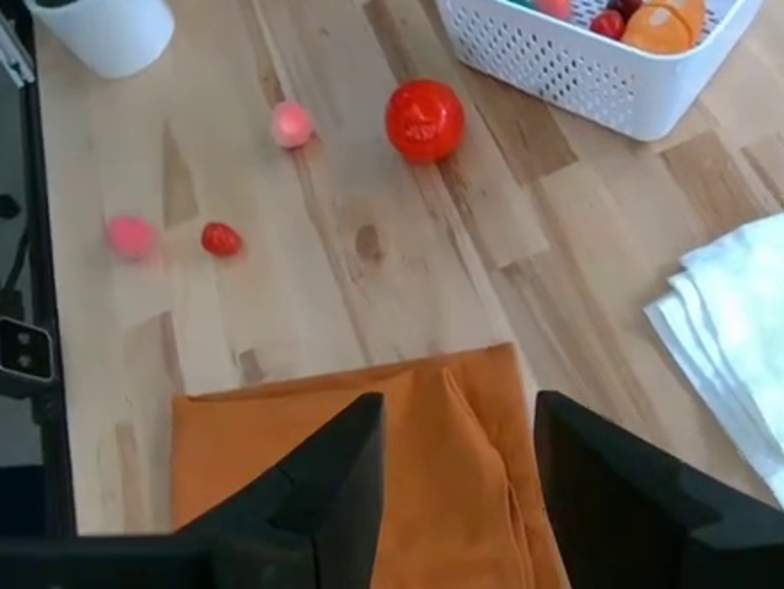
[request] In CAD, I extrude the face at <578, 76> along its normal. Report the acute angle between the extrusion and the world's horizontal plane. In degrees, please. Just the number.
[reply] 5
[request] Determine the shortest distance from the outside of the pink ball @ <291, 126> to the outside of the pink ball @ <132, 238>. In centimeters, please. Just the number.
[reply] 11.9
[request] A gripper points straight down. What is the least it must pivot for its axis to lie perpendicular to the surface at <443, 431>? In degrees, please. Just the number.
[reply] 15
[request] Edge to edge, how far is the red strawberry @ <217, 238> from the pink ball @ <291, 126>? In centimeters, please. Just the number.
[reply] 7.4
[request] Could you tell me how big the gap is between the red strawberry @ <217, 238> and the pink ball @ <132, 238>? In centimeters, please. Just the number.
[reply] 5.7
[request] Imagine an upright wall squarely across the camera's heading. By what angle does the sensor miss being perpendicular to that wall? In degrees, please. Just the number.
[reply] 28
